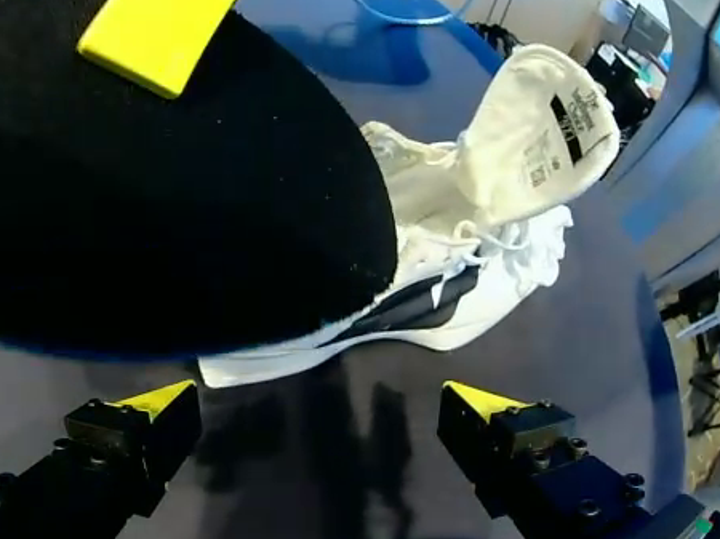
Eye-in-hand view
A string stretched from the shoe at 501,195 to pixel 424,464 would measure 16.9 centimeters.
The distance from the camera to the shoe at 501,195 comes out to 16.0 centimeters.
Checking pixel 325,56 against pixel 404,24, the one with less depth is pixel 325,56.
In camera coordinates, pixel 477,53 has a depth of 42.0 centimeters.
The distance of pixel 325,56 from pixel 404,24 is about 18.2 centimeters.
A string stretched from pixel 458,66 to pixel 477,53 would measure 7.9 centimeters.
